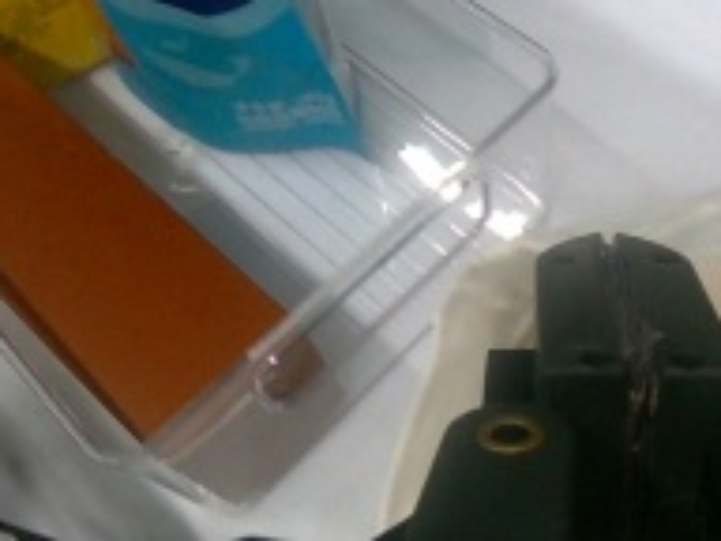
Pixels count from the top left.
Q1. For this image, determine the depth of the spot at (148, 358).
A: 6 cm
B: 12 cm
C: 3 cm
D: 22 cm
A1. D

Q2. Give me the depth of the spot at (659, 1).
A: 33 cm
B: 20 cm
A2. A

Q3. Please tell me whether the spot at (167, 373) or the spot at (54, 460) is farther from the camera.
A: the spot at (54, 460)
B: the spot at (167, 373)
A3. A

Q4. How much depth separates the spot at (13, 328) from the spot at (670, 1)?
A: 9 cm
B: 5 cm
A4. A

Q5. how far away is the spot at (238, 309) from the camera in this shot
A: 15 cm
B: 34 cm
C: 23 cm
A5. C

